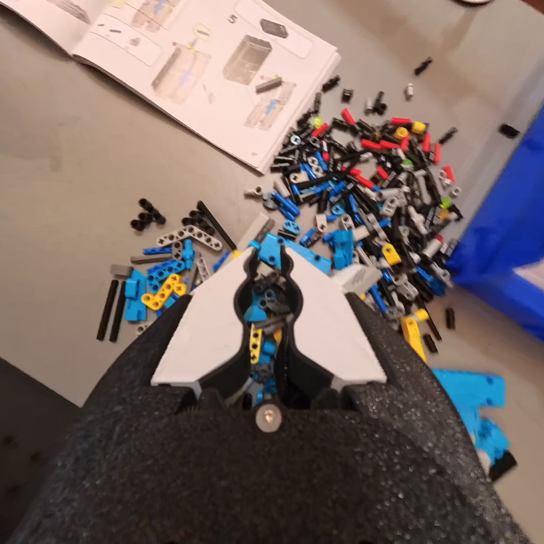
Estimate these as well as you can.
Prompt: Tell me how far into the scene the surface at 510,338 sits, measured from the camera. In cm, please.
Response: 19 cm

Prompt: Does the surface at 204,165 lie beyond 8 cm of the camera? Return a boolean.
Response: True

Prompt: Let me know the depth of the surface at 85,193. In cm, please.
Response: 19 cm

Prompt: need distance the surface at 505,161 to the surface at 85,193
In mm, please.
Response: 357 mm

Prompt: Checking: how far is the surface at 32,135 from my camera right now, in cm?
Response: 19 cm

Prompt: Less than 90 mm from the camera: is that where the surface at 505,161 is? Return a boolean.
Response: False

